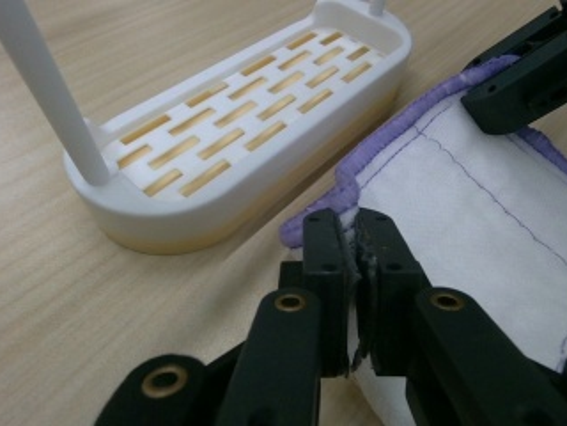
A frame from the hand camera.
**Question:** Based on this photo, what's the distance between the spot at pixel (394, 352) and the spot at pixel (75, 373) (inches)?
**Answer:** About 4 inches, straight-line.

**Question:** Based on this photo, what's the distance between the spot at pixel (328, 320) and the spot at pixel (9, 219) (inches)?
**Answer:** About 5 inches, straight-line.

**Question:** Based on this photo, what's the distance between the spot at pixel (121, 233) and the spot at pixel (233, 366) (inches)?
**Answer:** About 3 inches, straight-line.

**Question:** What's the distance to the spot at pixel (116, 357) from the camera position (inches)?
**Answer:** I'd say 5 inches.

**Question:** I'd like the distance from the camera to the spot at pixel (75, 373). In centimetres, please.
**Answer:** I'd say 12 centimetres.

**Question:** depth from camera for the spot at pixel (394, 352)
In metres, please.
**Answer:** 0.07 metres or so.

